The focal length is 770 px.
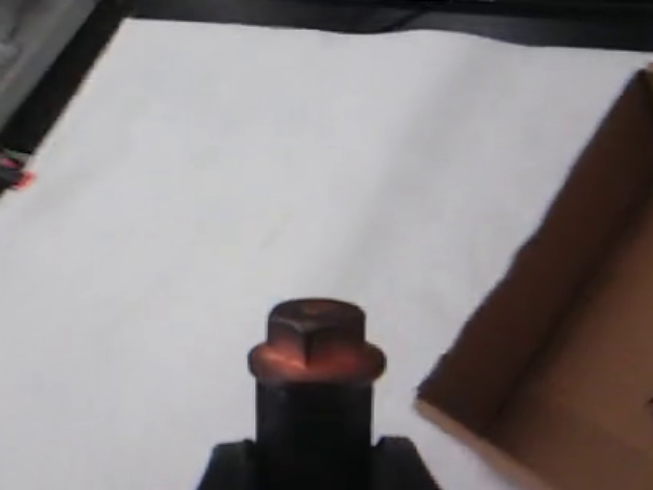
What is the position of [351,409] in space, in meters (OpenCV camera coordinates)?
(0.003, 0.022, 0.103)

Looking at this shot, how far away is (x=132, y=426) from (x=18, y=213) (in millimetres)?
269

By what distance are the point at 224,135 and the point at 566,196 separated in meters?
0.272

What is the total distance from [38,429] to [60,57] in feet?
6.995

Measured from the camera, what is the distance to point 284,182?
44.6 cm

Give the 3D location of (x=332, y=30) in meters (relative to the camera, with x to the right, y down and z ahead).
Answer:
(0.004, -0.137, 0.499)

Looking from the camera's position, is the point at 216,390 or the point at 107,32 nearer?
the point at 216,390

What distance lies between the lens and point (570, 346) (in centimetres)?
30.1

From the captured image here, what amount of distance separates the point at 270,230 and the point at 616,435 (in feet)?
0.721

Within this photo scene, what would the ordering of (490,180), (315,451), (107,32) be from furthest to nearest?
(107,32), (490,180), (315,451)

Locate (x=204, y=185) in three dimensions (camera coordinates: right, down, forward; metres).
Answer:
(-0.077, -0.038, 0.488)

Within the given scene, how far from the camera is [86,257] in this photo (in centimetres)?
52.3

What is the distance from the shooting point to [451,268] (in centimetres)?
35.0

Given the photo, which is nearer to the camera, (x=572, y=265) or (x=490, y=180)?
(x=572, y=265)

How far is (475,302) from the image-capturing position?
0.335m

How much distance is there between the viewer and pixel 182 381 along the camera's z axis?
41.1 cm

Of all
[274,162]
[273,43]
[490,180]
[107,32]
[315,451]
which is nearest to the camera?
[315,451]

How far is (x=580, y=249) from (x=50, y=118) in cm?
235.5

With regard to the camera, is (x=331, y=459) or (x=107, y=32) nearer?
(x=331, y=459)

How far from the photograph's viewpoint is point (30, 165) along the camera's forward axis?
0.637 meters

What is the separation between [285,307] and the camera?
109mm

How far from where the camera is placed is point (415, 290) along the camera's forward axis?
35.5 centimetres

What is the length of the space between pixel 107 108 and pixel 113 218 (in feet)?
0.410
